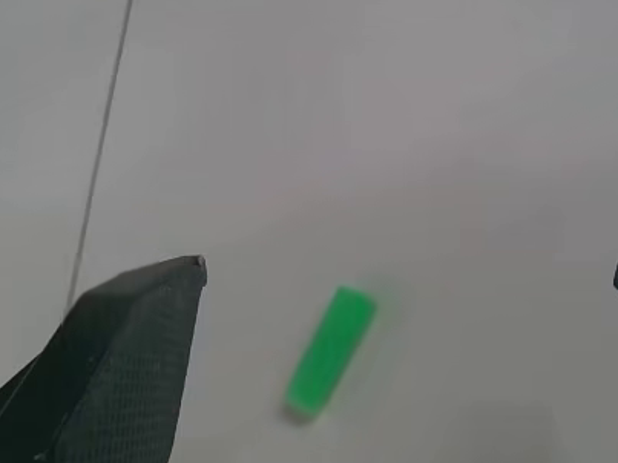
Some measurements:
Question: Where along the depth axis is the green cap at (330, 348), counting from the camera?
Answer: About 15.0 centimeters from the camera.

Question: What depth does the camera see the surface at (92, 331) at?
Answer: I'd say 7.1 centimeters.

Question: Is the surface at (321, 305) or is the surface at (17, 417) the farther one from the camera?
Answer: The surface at (321, 305) is farther.

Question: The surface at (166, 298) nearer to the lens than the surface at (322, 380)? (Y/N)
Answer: Y

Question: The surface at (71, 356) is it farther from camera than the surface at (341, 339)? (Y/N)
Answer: N

